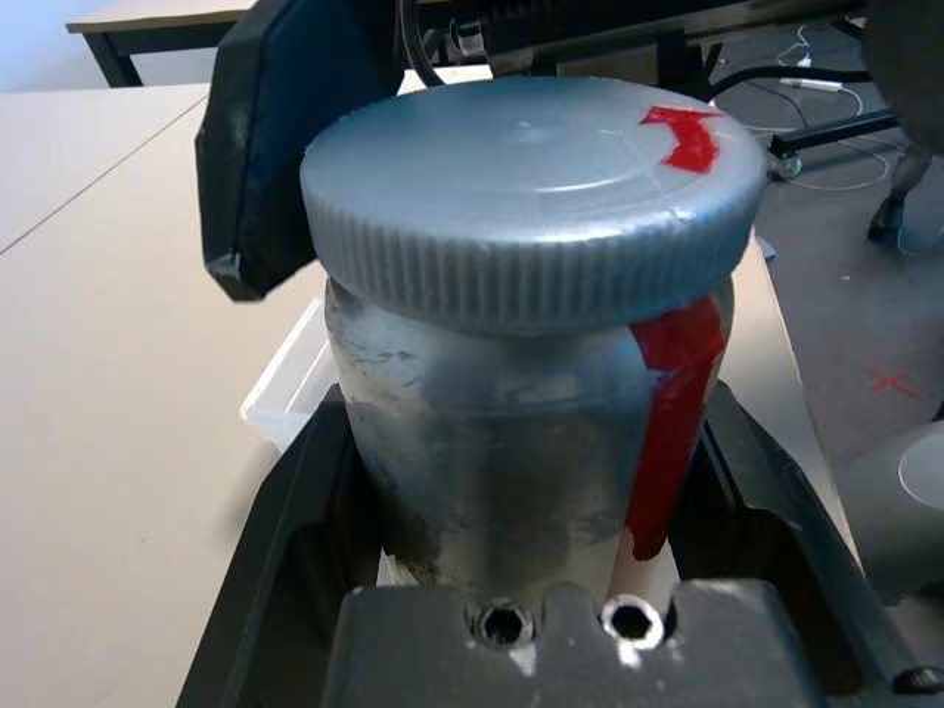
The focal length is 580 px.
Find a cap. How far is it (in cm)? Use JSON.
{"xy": [522, 205], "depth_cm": 6.3}
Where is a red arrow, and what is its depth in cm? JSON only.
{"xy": [696, 151], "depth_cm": 7.2}
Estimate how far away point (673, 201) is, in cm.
6.3
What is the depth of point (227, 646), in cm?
6.9
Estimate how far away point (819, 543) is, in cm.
7.7
